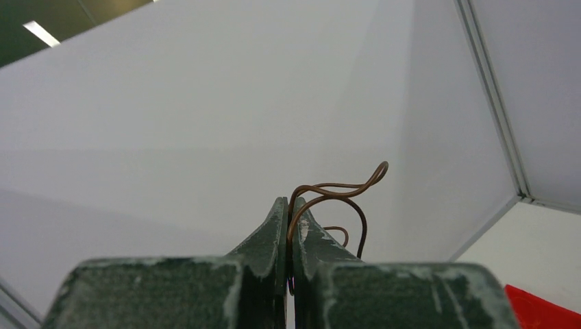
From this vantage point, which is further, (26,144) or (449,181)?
(449,181)

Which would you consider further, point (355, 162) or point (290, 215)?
point (355, 162)

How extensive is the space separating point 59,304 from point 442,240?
0.985m

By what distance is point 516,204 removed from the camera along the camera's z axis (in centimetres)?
92.5

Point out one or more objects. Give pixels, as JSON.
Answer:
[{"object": "thin brown cable", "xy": [342, 188]}]

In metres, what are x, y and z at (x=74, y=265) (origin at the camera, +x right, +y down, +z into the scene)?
(-0.412, 0.187, 0.547)

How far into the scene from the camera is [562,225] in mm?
787

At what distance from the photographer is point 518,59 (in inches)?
30.63

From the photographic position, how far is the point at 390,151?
774mm

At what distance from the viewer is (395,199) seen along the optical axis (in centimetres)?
79.7

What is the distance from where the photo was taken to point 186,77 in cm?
58.0

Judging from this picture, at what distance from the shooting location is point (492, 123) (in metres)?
0.900

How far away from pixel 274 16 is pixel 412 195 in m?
0.576

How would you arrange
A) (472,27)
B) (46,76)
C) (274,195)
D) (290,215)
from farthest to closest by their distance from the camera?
(472,27) > (274,195) > (46,76) > (290,215)

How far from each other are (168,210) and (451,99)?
2.585 feet

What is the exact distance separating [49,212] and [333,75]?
62.8 centimetres

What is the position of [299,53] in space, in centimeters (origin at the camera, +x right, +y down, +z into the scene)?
(1.0, -25.0, 65.8)

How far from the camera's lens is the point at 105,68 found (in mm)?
531
